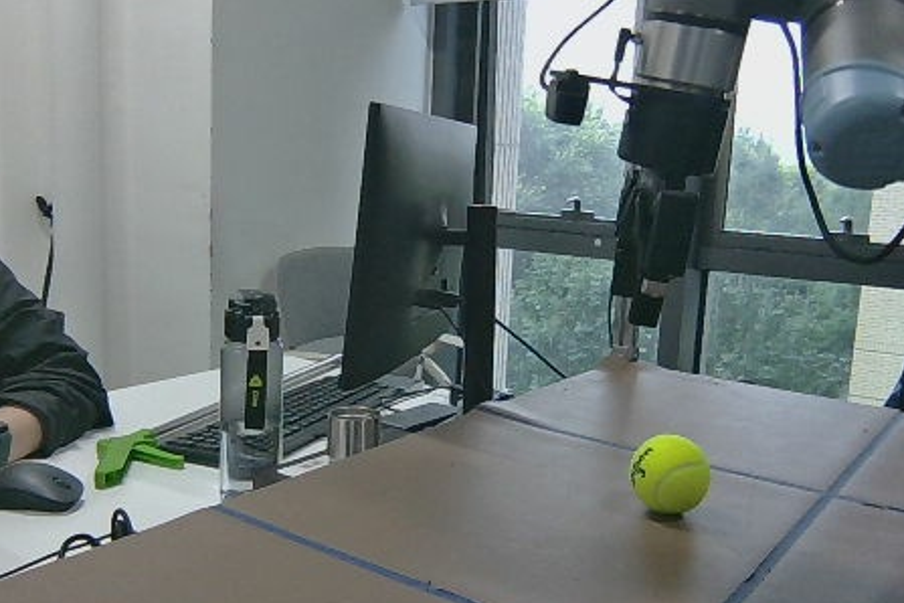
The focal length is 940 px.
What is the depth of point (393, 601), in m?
0.63
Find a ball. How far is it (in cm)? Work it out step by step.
Pixel: (668, 464)
Endpoints: (629, 474), (708, 474)
Apparent size = 708 - 629 = 79 px
Physical size: about 6.5 cm
Depth = focal length * physical size / apparent size = 940 * 6.5 / 79 = 77.3 cm
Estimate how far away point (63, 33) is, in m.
2.40
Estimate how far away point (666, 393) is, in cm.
123.8
